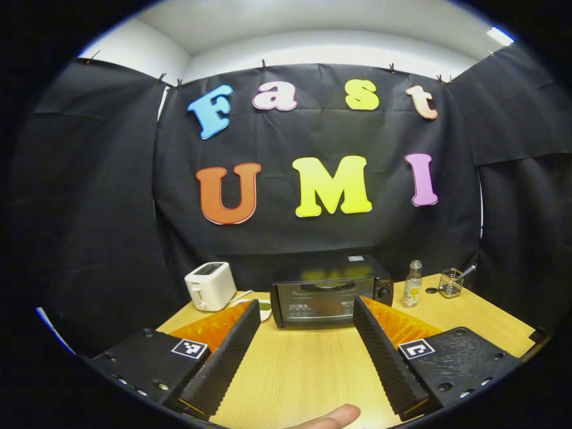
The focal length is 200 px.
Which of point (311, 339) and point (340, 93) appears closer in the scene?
point (311, 339)

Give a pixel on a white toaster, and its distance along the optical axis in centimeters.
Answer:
(210, 285), 61.6 centimeters

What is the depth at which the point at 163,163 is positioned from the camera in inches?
33.60

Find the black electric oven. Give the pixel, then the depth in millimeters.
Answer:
(326,295), 483 millimeters

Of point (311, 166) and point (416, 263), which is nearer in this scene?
point (416, 263)

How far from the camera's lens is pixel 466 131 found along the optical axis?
0.711m

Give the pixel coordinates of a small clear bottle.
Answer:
(413,284)

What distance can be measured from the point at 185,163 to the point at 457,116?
1.554 m

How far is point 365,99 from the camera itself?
0.831m

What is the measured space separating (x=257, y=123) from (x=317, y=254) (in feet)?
2.426

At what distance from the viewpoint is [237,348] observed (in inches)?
3.51

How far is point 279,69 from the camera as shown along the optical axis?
2.767 ft

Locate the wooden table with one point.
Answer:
(300, 375)

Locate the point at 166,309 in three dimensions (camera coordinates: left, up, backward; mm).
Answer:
(628, -538, -783)

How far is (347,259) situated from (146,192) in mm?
953

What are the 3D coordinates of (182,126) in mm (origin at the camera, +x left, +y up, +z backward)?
(562, 514, -857)

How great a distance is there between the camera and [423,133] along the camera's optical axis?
0.785 metres

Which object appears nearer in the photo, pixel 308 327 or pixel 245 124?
pixel 308 327

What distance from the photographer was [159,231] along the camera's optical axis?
852 mm

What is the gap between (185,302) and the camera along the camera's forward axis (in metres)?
0.899

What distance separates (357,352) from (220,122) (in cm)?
115.4

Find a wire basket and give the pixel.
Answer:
[451,283]
